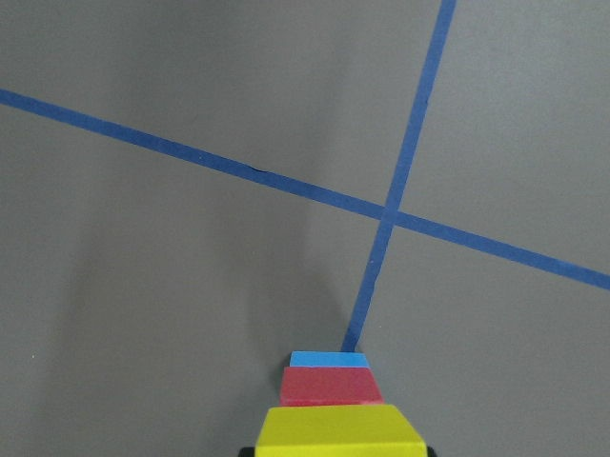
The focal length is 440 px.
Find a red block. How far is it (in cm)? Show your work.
Position in the image: (318, 386)
Edges: (281, 386), (377, 386)
Size in the image = 377 - 281 = 96 px
Actual size: about 4.8 cm
Depth = focal length * actual size / size in the image = 440 * 4.8 / 96 = 22.0 cm
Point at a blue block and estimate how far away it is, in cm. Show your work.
Position in the image: (337, 357)
Edges: (291, 359), (366, 359)
Size in the image = 366 - 291 = 75 px
Actual size: about 4.9 cm
Depth = focal length * actual size / size in the image = 440 * 4.9 / 75 = 28.7 cm
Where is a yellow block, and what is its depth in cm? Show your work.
Position in the image: (350, 430)
Edges: (261, 430), (415, 430)
Size in the image = 415 - 261 = 154 px
Actual size: about 5.7 cm
Depth = focal length * actual size / size in the image = 440 * 5.7 / 154 = 16.3 cm
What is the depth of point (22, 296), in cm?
30.3
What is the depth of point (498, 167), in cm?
30.3
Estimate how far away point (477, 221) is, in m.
0.303
